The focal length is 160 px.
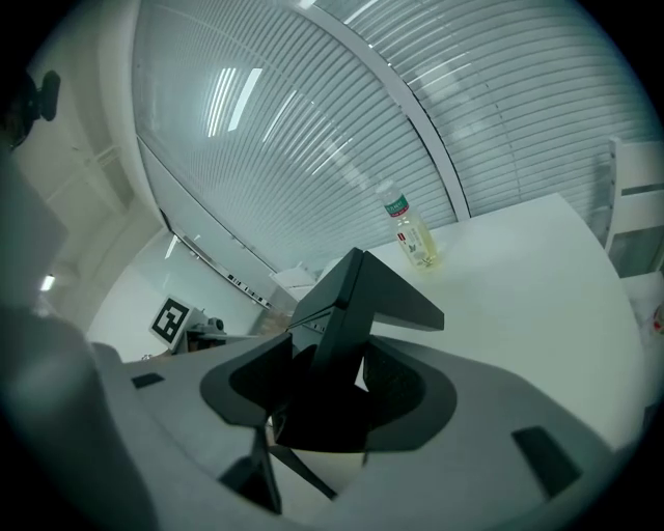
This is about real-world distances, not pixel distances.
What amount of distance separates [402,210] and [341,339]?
0.254m

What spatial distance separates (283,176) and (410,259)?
480 mm

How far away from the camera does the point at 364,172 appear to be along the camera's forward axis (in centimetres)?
39.1

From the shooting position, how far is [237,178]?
1.873 ft

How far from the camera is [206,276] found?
2.341 m

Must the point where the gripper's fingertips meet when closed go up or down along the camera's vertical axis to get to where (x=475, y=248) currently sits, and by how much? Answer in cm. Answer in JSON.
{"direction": "up", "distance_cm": 8.2}

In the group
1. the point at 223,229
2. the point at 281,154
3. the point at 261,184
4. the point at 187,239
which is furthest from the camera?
the point at 187,239

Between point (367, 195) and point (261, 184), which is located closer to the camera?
point (367, 195)

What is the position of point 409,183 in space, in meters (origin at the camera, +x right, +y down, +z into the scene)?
(0.202, -0.209, 0.363)

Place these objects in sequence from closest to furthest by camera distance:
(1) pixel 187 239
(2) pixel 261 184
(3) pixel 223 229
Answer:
(2) pixel 261 184 < (3) pixel 223 229 < (1) pixel 187 239

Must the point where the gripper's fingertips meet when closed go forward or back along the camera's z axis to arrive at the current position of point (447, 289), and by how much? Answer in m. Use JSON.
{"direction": "forward", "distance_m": 0.155}

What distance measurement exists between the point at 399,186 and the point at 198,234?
1755mm

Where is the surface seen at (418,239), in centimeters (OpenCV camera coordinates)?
(16.4, -4.4, 27.6)

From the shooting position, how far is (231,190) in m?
0.634

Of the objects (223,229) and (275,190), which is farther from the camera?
(223,229)

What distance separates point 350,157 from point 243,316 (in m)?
3.163

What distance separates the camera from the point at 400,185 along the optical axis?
14.83 inches

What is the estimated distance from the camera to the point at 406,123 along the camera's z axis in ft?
0.855

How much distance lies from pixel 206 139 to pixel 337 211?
2.104 ft

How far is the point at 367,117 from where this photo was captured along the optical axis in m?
0.280

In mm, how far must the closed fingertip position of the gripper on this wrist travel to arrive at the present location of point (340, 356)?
31

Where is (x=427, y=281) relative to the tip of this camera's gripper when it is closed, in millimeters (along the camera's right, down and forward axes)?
(211, -12, 199)

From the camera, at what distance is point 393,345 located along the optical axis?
81 mm

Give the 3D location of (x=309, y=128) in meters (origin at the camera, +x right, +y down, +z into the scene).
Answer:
(-0.061, -0.360, 0.342)

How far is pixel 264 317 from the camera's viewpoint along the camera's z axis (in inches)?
114.58

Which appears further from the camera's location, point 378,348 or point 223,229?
point 223,229

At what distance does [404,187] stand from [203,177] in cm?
93.9
